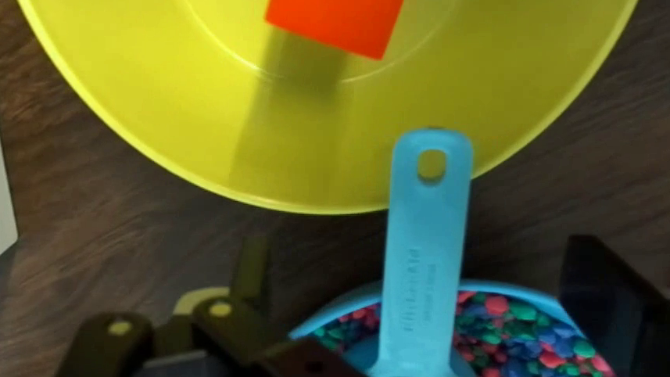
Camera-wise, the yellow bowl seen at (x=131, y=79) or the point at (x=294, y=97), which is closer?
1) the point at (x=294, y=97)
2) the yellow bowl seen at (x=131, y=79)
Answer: 2
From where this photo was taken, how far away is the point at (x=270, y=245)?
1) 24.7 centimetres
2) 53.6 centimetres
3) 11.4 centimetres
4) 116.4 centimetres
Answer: 1
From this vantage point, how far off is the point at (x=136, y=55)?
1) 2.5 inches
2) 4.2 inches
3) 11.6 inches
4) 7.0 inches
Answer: 4
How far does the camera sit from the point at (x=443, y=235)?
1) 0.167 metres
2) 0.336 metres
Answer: 1
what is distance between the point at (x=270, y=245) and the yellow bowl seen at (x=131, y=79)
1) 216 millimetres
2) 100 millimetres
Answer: 2
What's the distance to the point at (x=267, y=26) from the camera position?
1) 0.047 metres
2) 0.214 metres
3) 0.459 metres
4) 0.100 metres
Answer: 2
